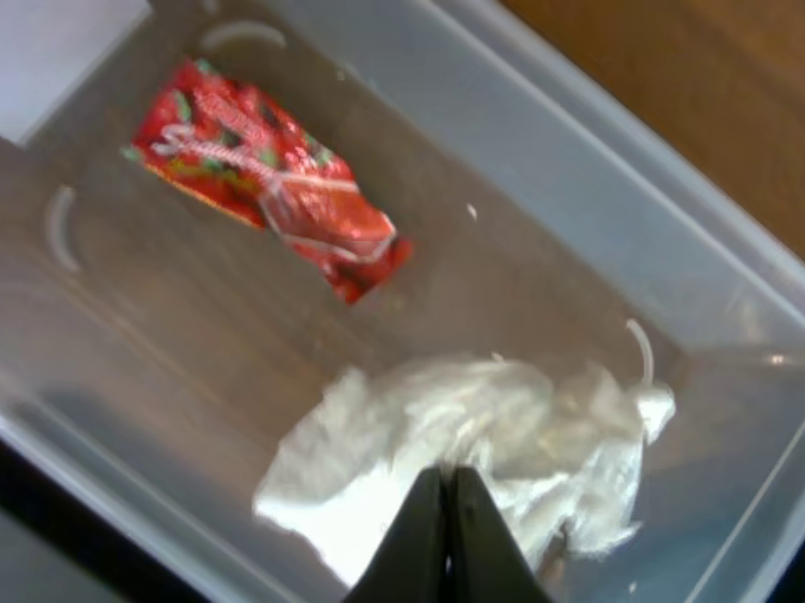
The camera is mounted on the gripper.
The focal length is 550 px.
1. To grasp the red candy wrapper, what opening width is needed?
~0.05 m
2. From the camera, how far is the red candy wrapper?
~0.25 m
